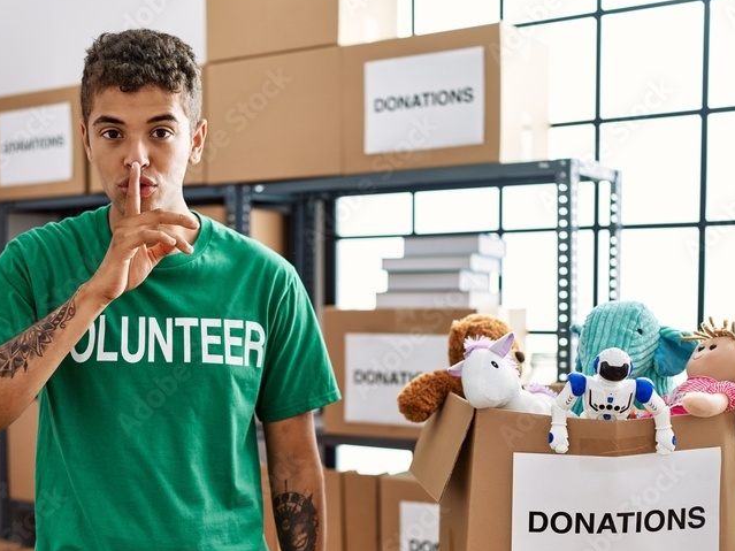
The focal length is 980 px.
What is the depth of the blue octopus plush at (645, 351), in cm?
147.6
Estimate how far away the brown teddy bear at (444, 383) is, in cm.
152.0
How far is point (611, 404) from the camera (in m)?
1.345
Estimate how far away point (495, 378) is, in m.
1.391
